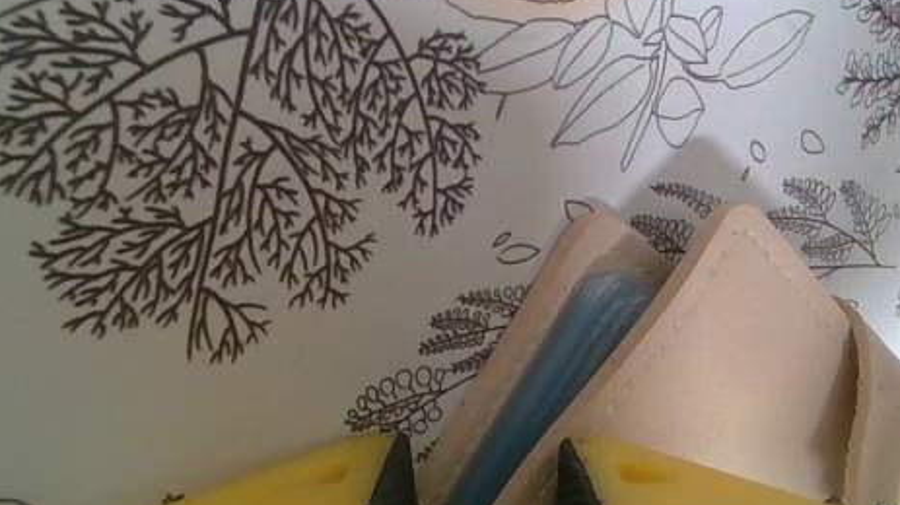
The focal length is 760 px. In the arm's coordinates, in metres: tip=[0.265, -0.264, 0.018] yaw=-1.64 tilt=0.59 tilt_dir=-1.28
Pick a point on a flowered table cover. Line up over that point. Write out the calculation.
Flowered table cover: pixel (255, 33)
Where the gripper would land: (484, 464)
Offset right in the image ≈ -0.023 m
Offset up in the image ≈ 0.054 m
Image right, in the arm's axes = (cos(yaw), sin(yaw)) = (cos(-1.64), sin(-1.64)) = (-0.069, -0.998)
Image up, in the arm's axes = (-sin(yaw), cos(yaw)) = (0.998, -0.069)
Move = offset right * image right + offset up * image up = -0.023 * (-0.069, -0.998) + 0.054 * (0.998, -0.069) = (0.055, 0.019) m
Target = tip + move = (0.265, -0.264) + (0.055, 0.019) = (0.320, -0.245) m
Length of the move = sqrt(0.055^2 + 0.019^2) = 0.058 m
Already lined up (within 0.02 m)? 0.058 >= 0.02, so no
